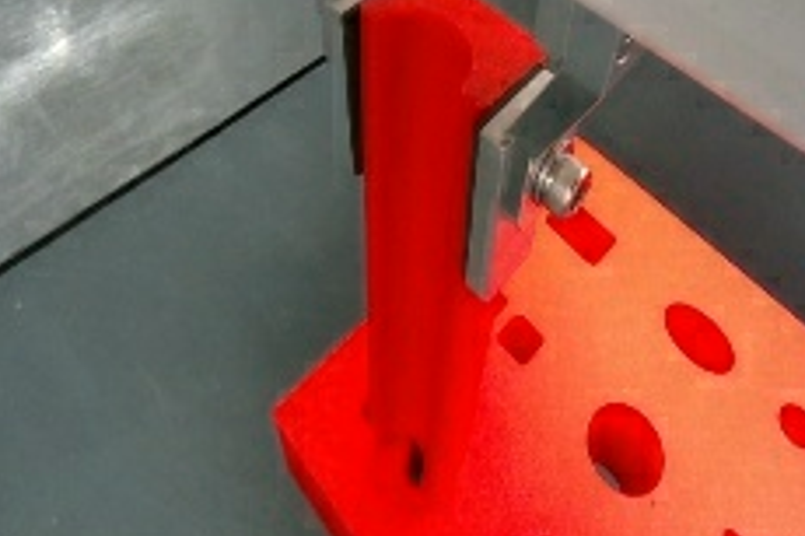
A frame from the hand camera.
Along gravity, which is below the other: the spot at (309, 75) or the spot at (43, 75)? The spot at (309, 75)
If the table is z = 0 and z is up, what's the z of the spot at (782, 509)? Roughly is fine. 5 cm
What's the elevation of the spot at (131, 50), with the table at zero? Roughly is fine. 5 cm
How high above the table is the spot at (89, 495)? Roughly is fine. 0 cm
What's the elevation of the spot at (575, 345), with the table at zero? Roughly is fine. 5 cm
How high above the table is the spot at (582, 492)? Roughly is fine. 5 cm
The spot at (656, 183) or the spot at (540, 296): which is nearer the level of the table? The spot at (656, 183)
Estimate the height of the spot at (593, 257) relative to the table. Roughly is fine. 5 cm
